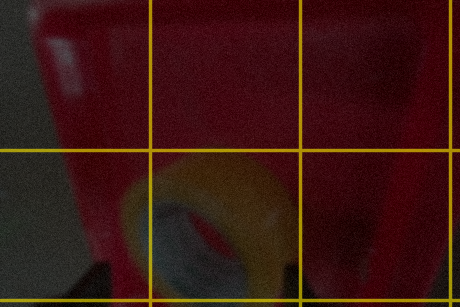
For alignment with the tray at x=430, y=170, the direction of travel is right.
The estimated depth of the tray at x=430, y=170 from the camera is 0.119 metres.
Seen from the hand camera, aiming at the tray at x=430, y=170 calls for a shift up.
